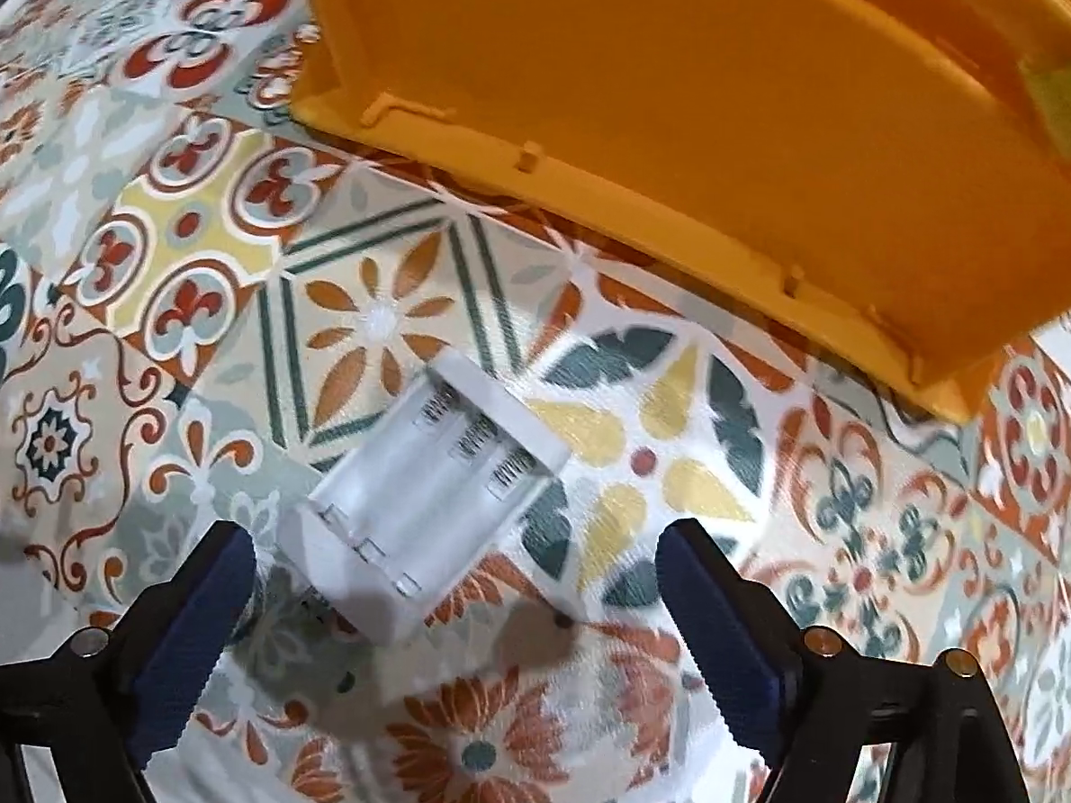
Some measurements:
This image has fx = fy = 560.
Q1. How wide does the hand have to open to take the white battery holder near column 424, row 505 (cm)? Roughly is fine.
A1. approximately 5 centimetres

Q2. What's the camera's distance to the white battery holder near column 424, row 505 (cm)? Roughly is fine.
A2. approximately 15 centimetres

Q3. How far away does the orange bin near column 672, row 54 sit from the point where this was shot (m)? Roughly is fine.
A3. approximately 0.11 metres

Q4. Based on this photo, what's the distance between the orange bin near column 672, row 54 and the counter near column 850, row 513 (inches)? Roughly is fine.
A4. approximately 6 inches

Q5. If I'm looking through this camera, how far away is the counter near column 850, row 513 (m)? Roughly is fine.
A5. approximately 0.15 metres

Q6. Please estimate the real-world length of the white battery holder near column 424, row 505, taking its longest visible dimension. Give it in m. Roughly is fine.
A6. approximately 0.07 metres

